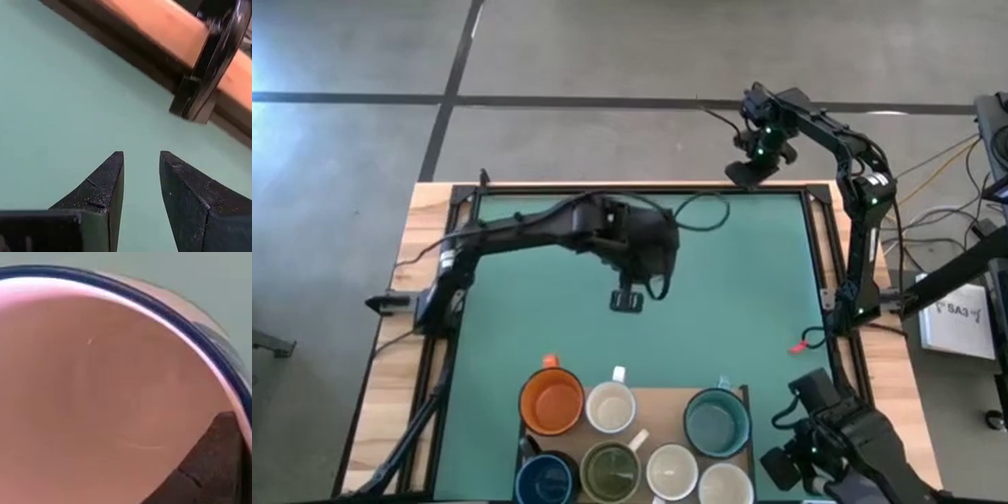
[request] What distance separates the blue lip at pixel (43, 433) from the camera? Answer in millimeters. Reply in plain English.
[reply] Around 147 millimeters.
[request] Distance of pixel (128, 394) from camera < 80 millimeters?
[reply] No
[request] Please identify which of pixel (117, 387) and pixel (233, 296) is nearest the camera. Reply in plain English.
[reply] pixel (117, 387)
